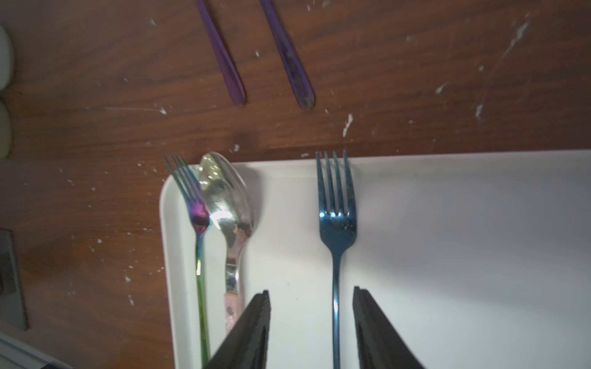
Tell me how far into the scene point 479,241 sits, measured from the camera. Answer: 108 mm
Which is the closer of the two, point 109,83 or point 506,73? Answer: point 506,73
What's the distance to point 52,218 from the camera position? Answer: 261 mm
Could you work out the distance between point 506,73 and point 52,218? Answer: 450 mm
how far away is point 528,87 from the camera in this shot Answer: 97 mm
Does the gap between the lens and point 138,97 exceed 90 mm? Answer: yes
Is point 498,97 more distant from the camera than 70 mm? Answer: yes
